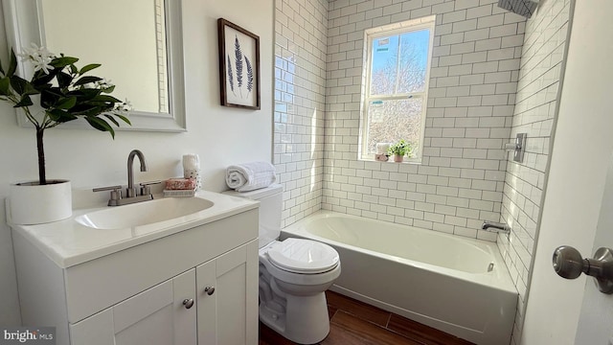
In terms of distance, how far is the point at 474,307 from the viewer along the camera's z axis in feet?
5.30

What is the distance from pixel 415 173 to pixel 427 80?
33.0 inches

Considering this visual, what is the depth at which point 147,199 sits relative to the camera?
121cm

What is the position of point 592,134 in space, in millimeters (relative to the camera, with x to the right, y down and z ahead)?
(916, -121, 826)

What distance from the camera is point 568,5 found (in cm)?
112

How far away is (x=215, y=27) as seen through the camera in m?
1.54

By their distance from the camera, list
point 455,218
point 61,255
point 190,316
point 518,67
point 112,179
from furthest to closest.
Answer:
point 455,218, point 518,67, point 112,179, point 190,316, point 61,255

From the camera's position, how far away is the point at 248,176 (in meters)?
1.60

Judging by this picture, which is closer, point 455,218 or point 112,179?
point 112,179

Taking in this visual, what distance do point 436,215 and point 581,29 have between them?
64.1 inches

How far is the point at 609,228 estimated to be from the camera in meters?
0.42

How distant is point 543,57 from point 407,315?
1793 millimetres

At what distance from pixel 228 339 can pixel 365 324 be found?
1.01 meters

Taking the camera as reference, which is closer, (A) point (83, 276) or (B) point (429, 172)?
(A) point (83, 276)

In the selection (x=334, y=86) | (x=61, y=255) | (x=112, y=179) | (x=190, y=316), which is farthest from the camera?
(x=334, y=86)

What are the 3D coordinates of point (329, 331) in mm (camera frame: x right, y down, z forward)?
(154, 1041, 1693)

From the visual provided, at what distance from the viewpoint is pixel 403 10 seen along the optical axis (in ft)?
7.50

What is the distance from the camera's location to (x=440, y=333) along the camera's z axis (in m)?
1.71

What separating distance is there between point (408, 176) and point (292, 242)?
1.30 meters

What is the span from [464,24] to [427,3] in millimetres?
361

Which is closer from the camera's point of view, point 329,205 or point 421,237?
point 421,237

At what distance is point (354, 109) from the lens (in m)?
2.60

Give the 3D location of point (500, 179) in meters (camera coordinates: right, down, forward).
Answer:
(1.53, 0.06, 2.03)
